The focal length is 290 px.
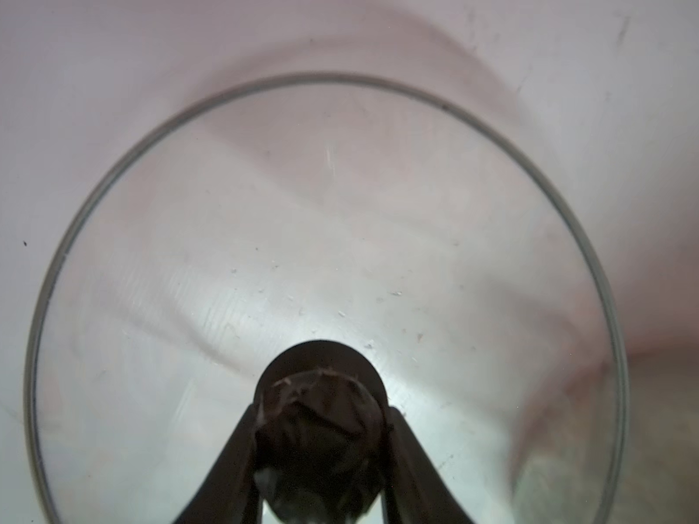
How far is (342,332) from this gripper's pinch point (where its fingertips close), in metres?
0.102

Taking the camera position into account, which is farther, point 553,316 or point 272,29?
point 553,316

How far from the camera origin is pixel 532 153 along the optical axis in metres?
0.185

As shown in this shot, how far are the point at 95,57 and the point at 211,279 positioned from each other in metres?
0.126

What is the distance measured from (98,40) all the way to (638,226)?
0.335 metres

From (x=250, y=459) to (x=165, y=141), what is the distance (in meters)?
0.160

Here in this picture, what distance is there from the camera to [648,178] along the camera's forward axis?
0.199 metres

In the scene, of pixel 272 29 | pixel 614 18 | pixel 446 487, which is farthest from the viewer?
pixel 614 18

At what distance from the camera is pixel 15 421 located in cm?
19.3

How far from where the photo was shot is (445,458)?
0.233 meters

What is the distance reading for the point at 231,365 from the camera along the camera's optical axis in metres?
0.194

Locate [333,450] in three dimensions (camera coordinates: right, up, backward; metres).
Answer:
(-0.004, -0.043, -0.071)

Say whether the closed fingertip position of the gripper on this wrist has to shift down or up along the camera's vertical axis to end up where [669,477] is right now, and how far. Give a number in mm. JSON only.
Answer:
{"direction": "down", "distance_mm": 49}

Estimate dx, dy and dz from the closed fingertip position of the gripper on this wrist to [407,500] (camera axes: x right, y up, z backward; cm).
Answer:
(1.9, 0.5, 3.6)

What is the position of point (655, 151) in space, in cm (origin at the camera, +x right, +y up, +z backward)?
(18.7, 6.4, -19.5)

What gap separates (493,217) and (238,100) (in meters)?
0.164

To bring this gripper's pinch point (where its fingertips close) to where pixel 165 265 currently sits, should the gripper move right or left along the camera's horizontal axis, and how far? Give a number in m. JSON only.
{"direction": "left", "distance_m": 0.105}

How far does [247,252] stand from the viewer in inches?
6.88

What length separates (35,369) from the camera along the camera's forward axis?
7.18 inches

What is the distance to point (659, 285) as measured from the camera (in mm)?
219

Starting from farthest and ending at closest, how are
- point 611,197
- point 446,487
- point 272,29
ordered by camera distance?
point 611,197 > point 272,29 > point 446,487

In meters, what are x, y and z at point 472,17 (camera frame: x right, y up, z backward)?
(0.065, 0.123, -0.162)

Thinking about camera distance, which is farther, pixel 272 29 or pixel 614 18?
pixel 614 18

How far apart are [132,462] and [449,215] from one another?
0.943 ft

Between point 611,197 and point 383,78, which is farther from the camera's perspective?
point 611,197

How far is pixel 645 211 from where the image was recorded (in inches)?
8.04

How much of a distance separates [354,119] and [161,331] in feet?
0.568
